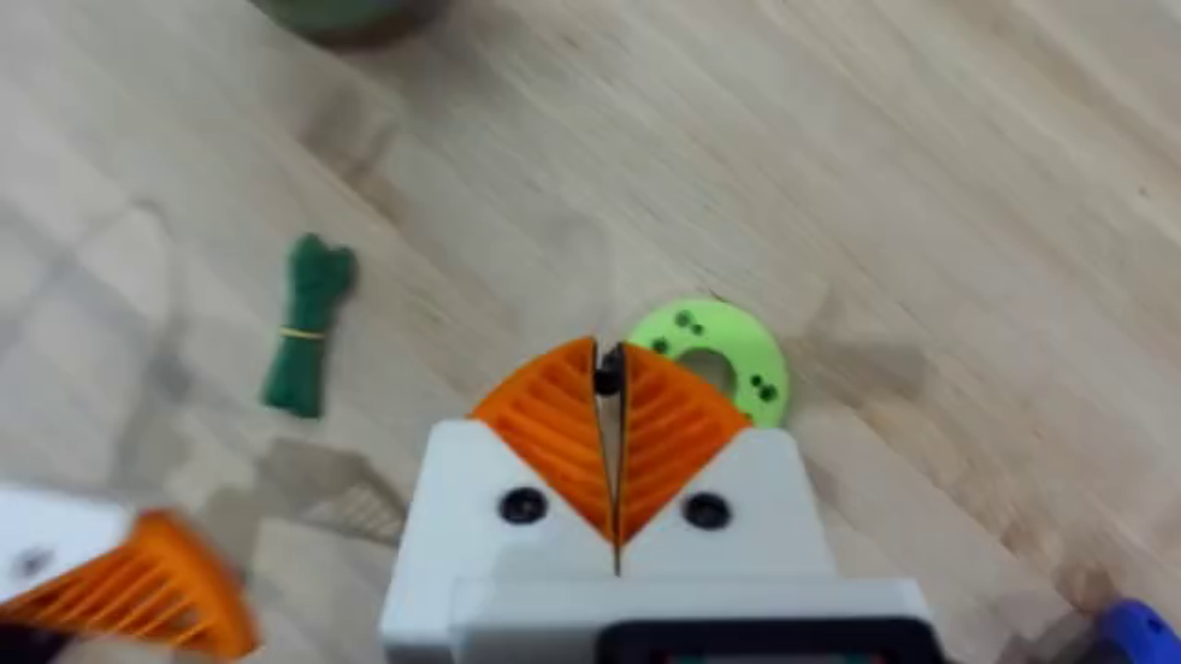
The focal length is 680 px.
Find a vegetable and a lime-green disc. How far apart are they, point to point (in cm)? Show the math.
Vegetable: pixel (307, 321), depth ≈ 36.4 cm
Lime-green disc: pixel (711, 362), depth ≈ 37.2 cm
Offset in the image plane ≈ 22.0 cm
Depth offset = 37.2 − 36.4 = 0.8 cm
Total distance = √(offset in the image plane² + depth offset²) = √(22.0² + 0.8²) = 22.0 cm
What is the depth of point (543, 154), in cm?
38.1
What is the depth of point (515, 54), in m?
0.383
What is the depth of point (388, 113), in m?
0.385
